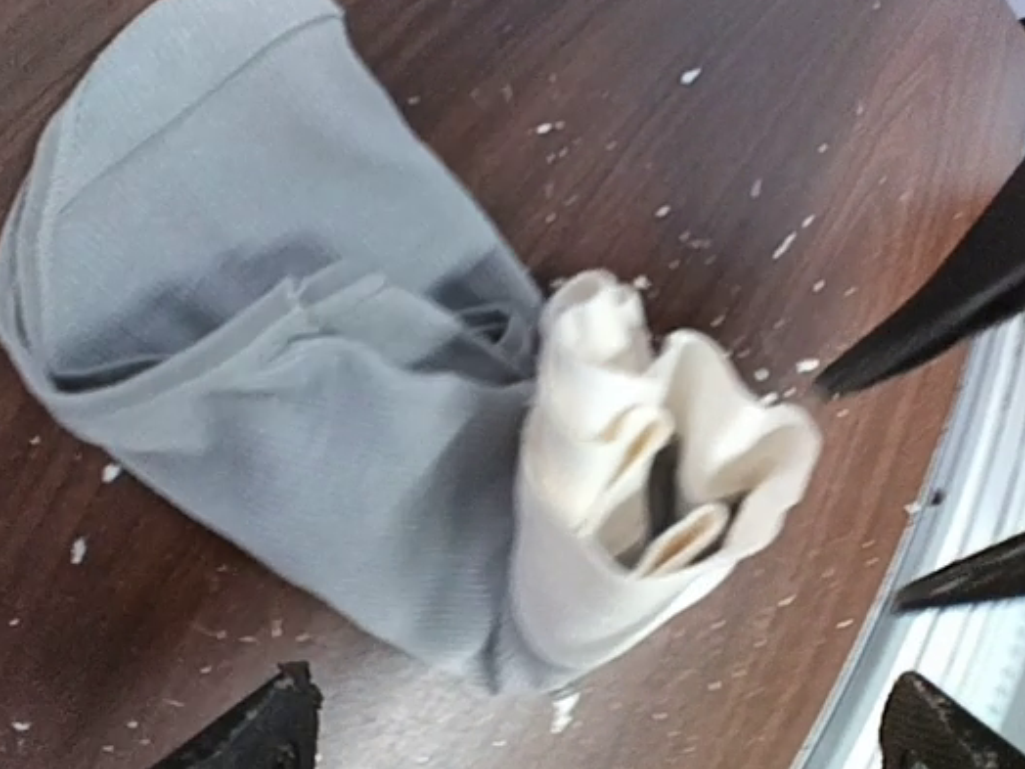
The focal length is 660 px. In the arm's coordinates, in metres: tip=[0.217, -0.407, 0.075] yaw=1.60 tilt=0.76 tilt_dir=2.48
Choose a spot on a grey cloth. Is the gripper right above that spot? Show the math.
Grey cloth: at (249, 145)
Spot straight below the gripper: (484, 641)
Offset right in the image ≈ -0.057 m
Offset up in the image ≈ 0.105 m
Image right, in the arm's axes = (cos(yaw), sin(yaw)) = (cos(1.60), sin(1.60)) = (-0.029, 1.000)
Image up, in the arm's axes = (-sin(yaw), cos(yaw)) = (-1.000, -0.029)
Move = offset right × image right + offset up × image up = -0.057 × (-0.029, 1.000) + 0.105 × (-1.000, -0.029) = (-0.103, -0.060) m
Target = tip + move = (0.217, -0.407) + (-0.103, -0.060) = (0.114, -0.467) m
Distance to move = √((-0.103)² + (-0.060)²) = 0.119 m
Lined up (within 0.02 m)? 0.119 ≥ 0.02, so no
